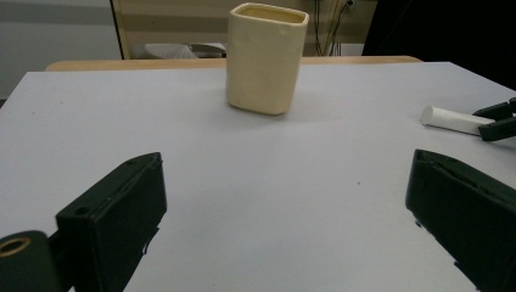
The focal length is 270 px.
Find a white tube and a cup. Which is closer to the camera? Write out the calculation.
White tube: at (439, 118), depth ≈ 34.8 cm
Cup: at (268, 27), depth ≈ 25.9 cm
Comparison: 25.9 < 34.8
Answer: cup
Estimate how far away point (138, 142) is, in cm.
26.2
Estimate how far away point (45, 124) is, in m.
0.268
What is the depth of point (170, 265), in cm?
17.1
